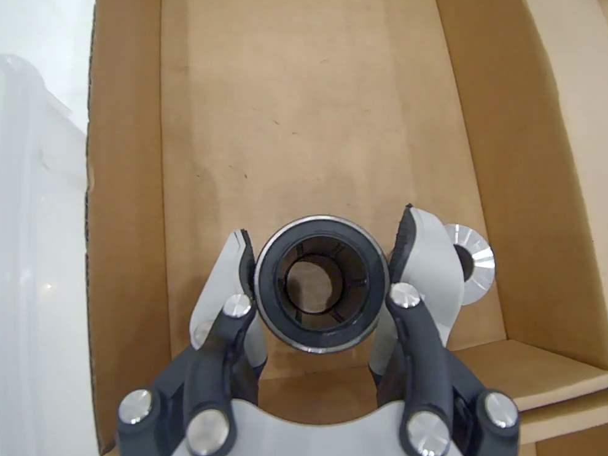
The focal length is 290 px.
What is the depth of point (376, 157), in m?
0.19
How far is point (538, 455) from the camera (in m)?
0.17
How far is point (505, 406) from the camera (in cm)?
6.6
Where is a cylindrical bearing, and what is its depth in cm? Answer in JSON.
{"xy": [320, 275], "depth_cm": 17.6}
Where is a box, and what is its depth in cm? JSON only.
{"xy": [492, 74], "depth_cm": 17.1}
